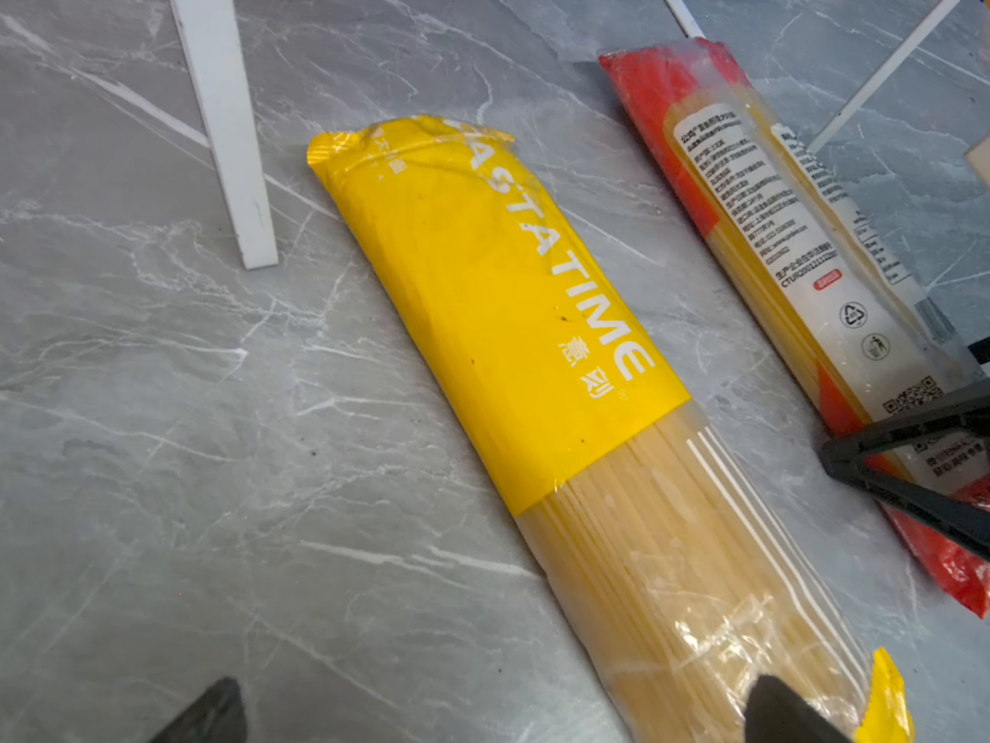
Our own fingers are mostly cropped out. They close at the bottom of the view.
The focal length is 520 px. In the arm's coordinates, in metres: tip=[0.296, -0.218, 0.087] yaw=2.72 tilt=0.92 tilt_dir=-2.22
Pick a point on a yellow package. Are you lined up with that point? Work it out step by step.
Yellow package: pixel (538, 320)
Going straight down, the gripper lands at: (437, 689)
Offset right in the picture ≈ 0.025 m
Offset up in the picture ≈ 0.110 m
Picture right, in the arm's axes = (cos(yaw), sin(yaw)) = (cos(2.72), sin(2.72)) = (-0.912, 0.409)
Picture up, in the arm's axes = (-sin(yaw), cos(yaw)) = (-0.409, -0.912)
Move = offset right × picture right + offset up × picture up = 0.025 × (-0.912, 0.409) + 0.110 × (-0.409, -0.912) = (-0.068, -0.090) m
New position = tip + move = (0.296, -0.218) + (-0.068, -0.090) = (0.228, -0.308) m
Distance to move = √((-0.068)² + (-0.090)²) = 0.113 m
Lined up (within 0.02 m)? 0.113 ≥ 0.02, so no
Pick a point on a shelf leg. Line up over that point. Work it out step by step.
Shelf leg: pixel (226, 119)
Going straight down, the gripper lands at: (437, 689)
Offset right in the picture ≈ -0.073 m
Offset up in the picture ≈ 0.132 m
Picture right, in the arm's axes = (cos(yaw), sin(yaw)) = (cos(2.72), sin(2.72)) = (-0.912, 0.409)
Picture up, in the arm's axes = (-sin(yaw), cos(yaw)) = (-0.409, -0.912)
Move = offset right × picture right + offset up × picture up = -0.073 × (-0.912, 0.409) + 0.132 × (-0.409, -0.912) = (0.013, -0.150) m
New position = tip + move = (0.296, -0.218) + (0.013, -0.150) = (0.309, -0.368) m
Distance to move = √(0.013² + (-0.150)²) = 0.151 m
Lined up before the move (within 0.02 m)? 0.151 ≥ 0.02, so no
